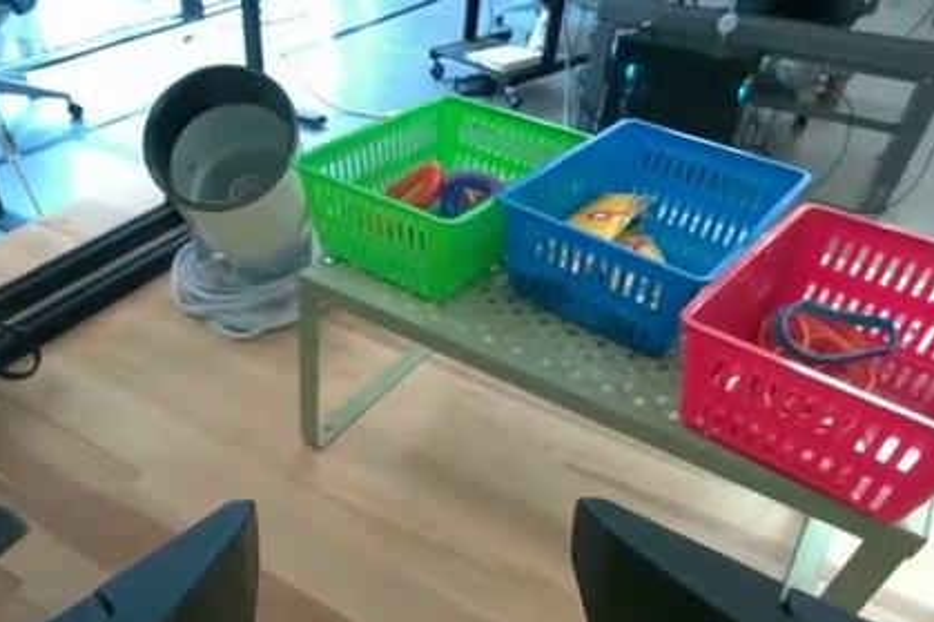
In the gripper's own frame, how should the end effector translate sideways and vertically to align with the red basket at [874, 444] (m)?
right by 0.176, down by 0.052
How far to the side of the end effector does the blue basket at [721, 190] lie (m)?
right by 0.201
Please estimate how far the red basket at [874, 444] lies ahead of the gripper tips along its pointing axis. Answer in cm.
14.3
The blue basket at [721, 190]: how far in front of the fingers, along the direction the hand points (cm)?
34.6
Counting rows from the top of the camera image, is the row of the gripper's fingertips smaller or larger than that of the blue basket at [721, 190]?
larger
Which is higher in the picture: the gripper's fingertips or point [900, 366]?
point [900, 366]
